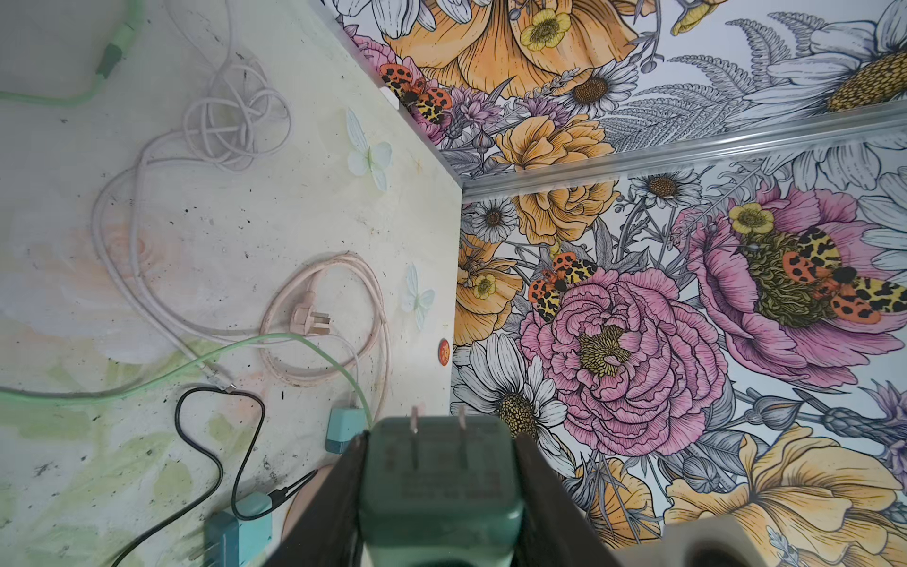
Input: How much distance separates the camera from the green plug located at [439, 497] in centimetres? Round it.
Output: ~8 centimeters
